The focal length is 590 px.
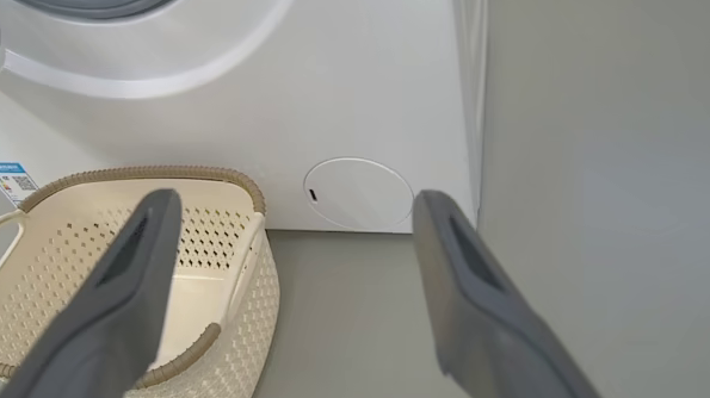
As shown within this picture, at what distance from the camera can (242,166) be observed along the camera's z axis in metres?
0.563

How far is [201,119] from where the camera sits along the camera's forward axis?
525 millimetres

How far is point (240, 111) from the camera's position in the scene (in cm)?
50.9

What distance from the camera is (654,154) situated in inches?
25.20

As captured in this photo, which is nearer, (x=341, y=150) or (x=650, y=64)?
(x=341, y=150)

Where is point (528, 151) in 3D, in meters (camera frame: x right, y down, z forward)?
(0.189, -0.053, 0.676)

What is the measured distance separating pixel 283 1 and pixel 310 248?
0.293 meters

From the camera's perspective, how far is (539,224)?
0.605 metres

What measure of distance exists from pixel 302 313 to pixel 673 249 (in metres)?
0.334

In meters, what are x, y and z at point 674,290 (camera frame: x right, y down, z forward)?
(0.260, 0.072, 0.530)

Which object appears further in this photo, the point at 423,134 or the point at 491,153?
the point at 491,153

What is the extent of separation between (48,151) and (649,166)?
626 millimetres

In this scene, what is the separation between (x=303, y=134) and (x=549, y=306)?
0.834 ft

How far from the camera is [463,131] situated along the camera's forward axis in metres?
0.486

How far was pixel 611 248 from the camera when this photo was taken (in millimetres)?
569

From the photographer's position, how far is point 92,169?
0.611m

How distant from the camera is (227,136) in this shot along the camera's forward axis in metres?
0.536

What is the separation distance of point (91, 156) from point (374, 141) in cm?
30.6

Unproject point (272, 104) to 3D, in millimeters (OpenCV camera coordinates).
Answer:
(-70, -80, 496)

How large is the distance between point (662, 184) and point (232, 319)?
0.436 metres
